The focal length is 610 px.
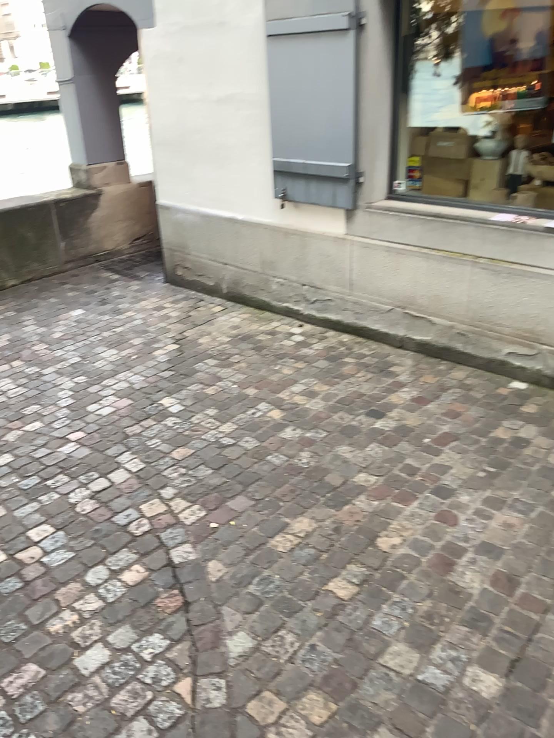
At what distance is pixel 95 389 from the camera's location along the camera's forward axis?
11.9 ft

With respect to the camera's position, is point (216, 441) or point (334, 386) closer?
point (216, 441)

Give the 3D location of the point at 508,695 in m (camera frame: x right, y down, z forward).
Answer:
(0.62, 0.89, 1.64)

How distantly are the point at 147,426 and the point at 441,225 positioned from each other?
1.96 metres

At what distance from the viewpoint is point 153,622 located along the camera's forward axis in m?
1.96

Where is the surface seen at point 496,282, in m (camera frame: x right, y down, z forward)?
(1.18, -0.42, 3.29)

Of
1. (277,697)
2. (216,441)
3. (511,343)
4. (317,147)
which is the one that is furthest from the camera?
(317,147)

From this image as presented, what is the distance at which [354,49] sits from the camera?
133 inches

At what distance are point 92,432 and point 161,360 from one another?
92cm

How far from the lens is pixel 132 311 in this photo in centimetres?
488

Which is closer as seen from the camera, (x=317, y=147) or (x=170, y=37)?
(x=317, y=147)

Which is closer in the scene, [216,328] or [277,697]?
[277,697]

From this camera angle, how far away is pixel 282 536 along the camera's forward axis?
2322mm

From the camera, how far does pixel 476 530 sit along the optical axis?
228 centimetres

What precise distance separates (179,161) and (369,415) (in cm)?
276

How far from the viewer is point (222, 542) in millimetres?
2312

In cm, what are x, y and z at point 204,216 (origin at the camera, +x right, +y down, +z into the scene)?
(-55, -112, 476)

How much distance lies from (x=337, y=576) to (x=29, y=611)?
1039mm

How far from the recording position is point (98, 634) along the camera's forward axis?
193cm

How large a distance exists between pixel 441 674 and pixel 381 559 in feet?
1.63

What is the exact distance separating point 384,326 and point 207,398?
125cm

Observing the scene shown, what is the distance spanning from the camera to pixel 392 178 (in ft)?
13.0

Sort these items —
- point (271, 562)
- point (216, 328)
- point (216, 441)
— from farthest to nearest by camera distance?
point (216, 328), point (216, 441), point (271, 562)
